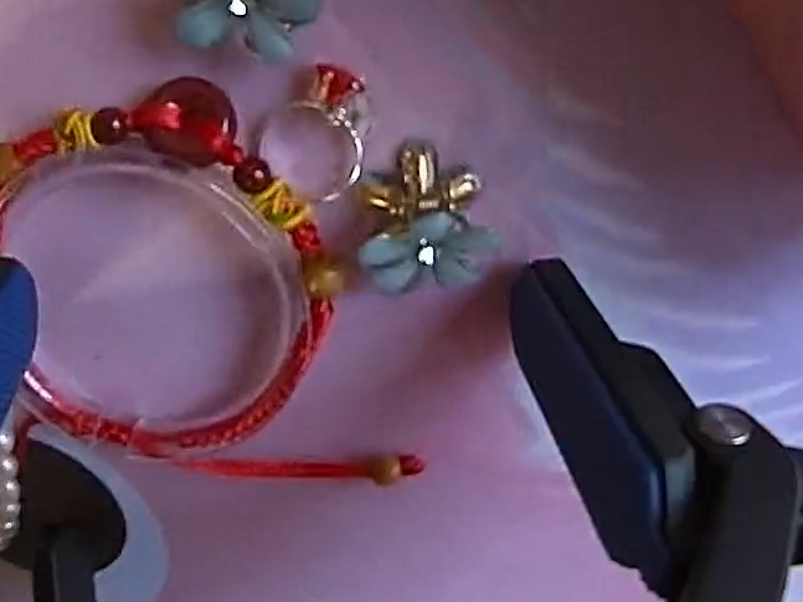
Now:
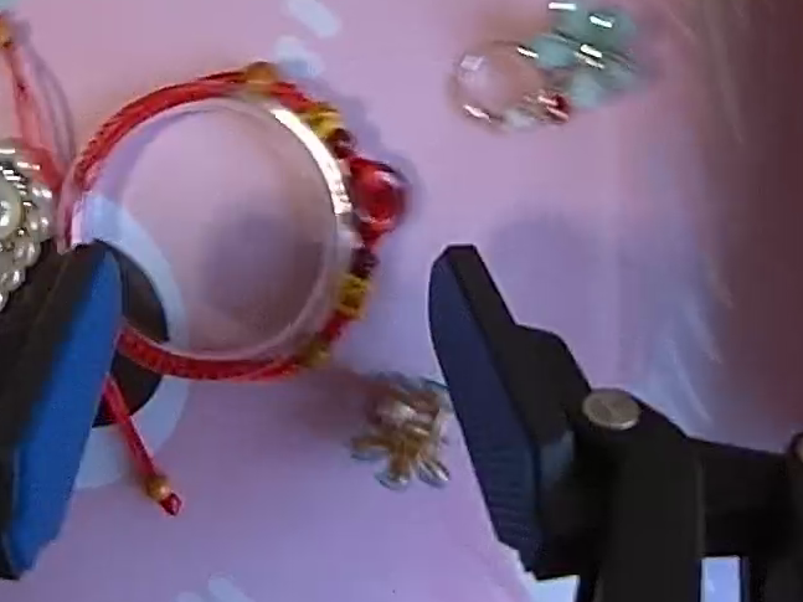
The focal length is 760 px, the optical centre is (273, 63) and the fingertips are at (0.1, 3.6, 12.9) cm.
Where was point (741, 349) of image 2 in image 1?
[648, 156]
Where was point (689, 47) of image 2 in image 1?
out of view
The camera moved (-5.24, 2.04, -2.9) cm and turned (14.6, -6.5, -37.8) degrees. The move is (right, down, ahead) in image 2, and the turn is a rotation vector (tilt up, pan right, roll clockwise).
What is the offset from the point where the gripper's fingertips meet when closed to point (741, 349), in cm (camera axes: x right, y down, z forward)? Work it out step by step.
Match in image 1: (648, 156)
Lens distortion: too large to triangulate
Depth by eye ~ 12.5 cm
Right of the camera ~ 9.5 cm
Down from the camera ~ 5.8 cm
From the fingertips = (right, down, depth) - fingertips = (9.5, 5.8, 12.5) - (0.1, 3.6, 12.9) = (9.4, 2.2, -0.4) cm
Would the fingertips close on that exact spot? no
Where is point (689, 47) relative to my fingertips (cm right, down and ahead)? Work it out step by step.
Match in image 1: out of view, so can't triangulate
Depth by eye ~ 13.9 cm
Right of the camera ~ 8.5 cm
Down from the camera ~ -0.3 cm
From the fingertips = (right, down, depth) - fingertips = (8.5, -0.3, 13.9) - (0.1, 3.6, 12.9) = (8.4, -3.9, 1.0) cm
Would the fingertips close on that exact spot? no
